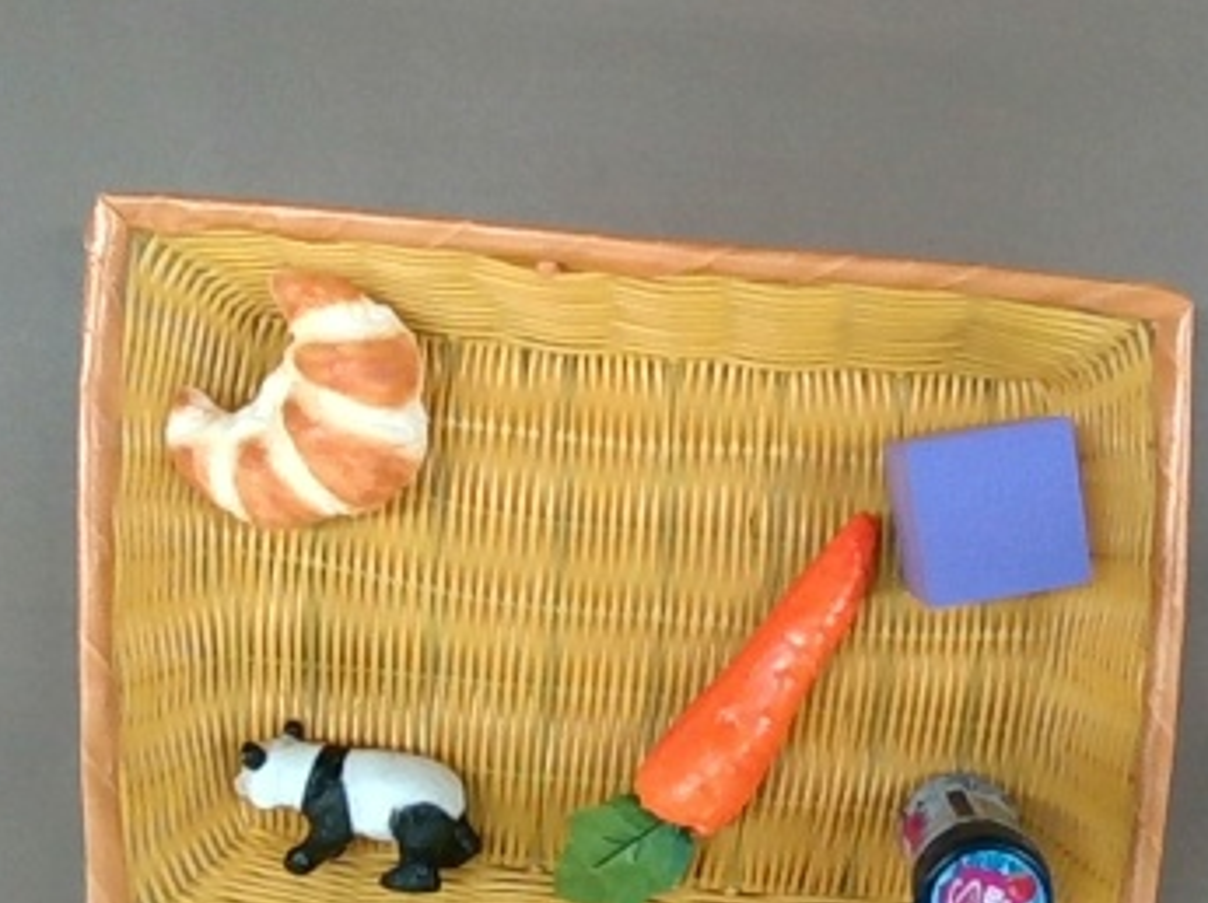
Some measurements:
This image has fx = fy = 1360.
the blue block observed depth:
19.0 inches.
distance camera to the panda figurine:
20.6 inches.
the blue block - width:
2.6 inches.
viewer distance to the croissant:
19.4 inches.
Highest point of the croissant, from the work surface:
2.1 inches.
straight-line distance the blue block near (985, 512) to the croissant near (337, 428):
9.3 inches.
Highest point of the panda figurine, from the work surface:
1.5 inches.
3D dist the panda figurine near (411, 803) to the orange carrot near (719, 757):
4.8 inches.
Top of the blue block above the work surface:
2.8 inches.
